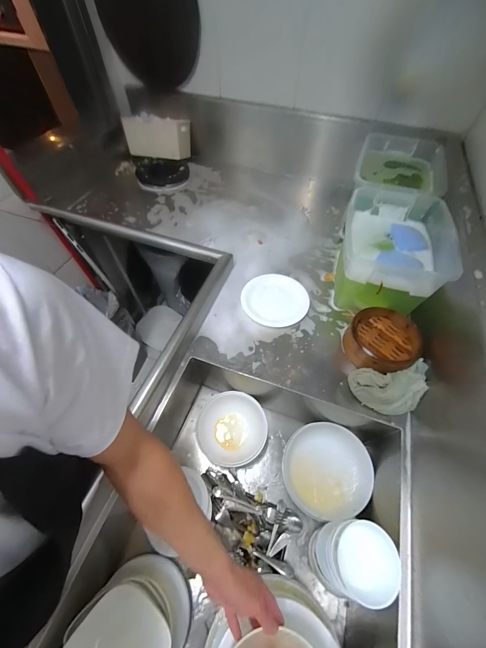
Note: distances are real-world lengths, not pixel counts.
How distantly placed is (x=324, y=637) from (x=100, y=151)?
1.540 m

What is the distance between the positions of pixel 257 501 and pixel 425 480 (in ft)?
1.303

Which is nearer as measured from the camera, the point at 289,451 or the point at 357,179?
the point at 289,451

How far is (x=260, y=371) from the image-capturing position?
605 mm

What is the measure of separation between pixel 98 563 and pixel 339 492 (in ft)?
1.801

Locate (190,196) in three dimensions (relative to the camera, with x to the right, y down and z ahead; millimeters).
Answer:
(-218, -533, 1065)

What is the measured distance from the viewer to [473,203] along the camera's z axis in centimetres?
61.7

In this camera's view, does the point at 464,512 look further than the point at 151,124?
No

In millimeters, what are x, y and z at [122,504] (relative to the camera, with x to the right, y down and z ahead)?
(-284, 427, 582)

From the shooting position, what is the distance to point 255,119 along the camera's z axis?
42.28 inches

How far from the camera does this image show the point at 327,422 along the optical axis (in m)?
0.639

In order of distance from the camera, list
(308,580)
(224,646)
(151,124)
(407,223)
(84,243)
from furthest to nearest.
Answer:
(151,124) > (84,243) > (407,223) > (308,580) > (224,646)

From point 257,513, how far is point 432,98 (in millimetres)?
1451

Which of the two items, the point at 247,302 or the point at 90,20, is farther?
the point at 90,20

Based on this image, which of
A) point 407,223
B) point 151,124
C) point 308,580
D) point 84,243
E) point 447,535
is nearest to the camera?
point 447,535

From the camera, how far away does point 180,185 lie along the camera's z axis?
107.6cm

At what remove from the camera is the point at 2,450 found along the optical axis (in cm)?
17.6

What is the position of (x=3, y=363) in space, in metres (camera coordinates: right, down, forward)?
(-0.155, 0.026, 0.162)

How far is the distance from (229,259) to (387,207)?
48.8 centimetres

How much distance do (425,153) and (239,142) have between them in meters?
0.752

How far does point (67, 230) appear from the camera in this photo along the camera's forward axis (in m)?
0.934

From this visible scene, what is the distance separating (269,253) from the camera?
2.822 feet

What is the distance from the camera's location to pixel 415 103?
0.947 metres
